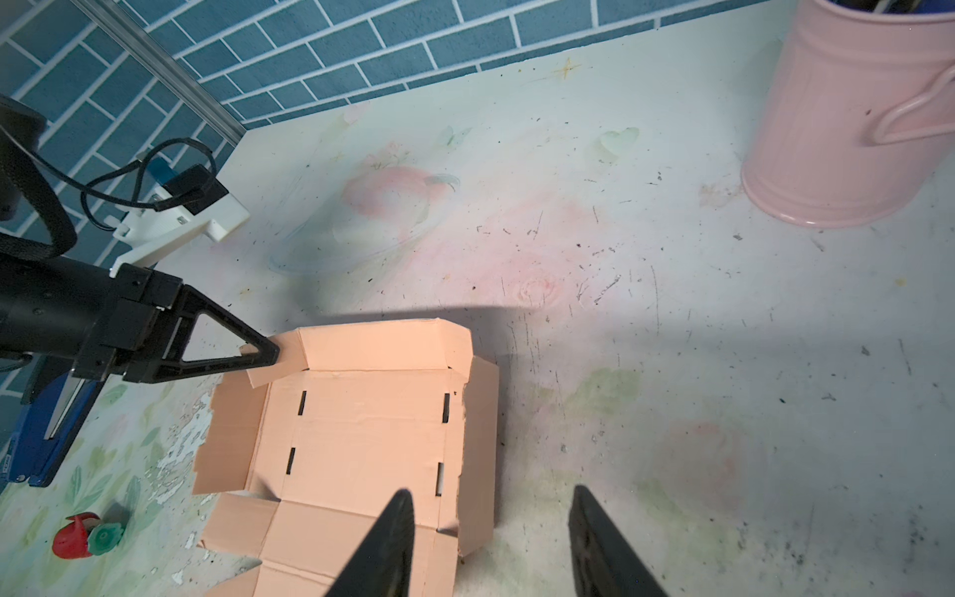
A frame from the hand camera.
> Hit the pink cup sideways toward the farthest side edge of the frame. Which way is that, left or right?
left
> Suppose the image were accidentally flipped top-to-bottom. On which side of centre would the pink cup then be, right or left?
right
